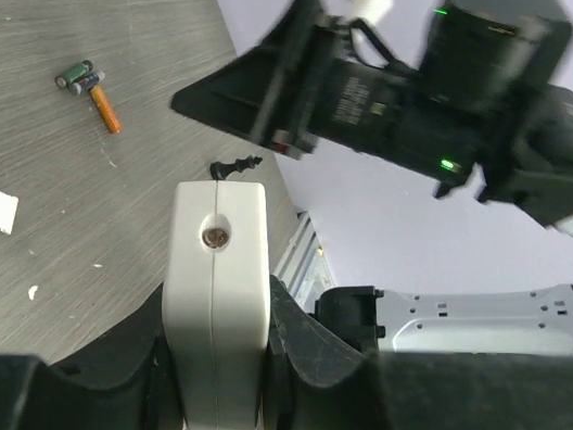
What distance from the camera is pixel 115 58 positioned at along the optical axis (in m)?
0.440

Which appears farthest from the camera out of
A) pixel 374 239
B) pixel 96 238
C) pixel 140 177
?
pixel 374 239

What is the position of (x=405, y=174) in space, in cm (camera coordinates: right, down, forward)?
(18.4, -6.4, 76.9)

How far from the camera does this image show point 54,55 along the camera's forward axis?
365 mm

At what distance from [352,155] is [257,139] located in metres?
0.476

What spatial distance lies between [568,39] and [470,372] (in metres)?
0.279

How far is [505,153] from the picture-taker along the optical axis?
0.307 meters

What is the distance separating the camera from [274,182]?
29.32 inches

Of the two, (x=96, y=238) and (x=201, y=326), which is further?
(x=96, y=238)

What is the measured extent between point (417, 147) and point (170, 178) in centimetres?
26.5

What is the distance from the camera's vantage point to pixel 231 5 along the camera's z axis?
70.8 centimetres

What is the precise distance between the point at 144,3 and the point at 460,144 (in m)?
0.383

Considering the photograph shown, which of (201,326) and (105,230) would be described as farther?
(105,230)

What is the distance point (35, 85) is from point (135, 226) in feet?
0.472

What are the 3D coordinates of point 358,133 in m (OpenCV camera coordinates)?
(0.047, -0.054, 0.321)

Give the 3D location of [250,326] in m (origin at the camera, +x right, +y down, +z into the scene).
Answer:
(-0.007, 0.020, 0.085)

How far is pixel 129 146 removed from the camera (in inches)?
16.95

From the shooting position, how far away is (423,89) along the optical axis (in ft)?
0.981

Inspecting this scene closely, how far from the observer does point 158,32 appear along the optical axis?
20.67 inches

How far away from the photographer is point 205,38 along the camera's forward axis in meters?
0.634

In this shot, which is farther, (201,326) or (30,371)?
(201,326)

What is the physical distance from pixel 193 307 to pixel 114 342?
0.055 ft

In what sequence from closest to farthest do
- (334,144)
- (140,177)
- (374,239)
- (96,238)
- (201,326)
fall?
(201,326), (96,238), (140,177), (334,144), (374,239)
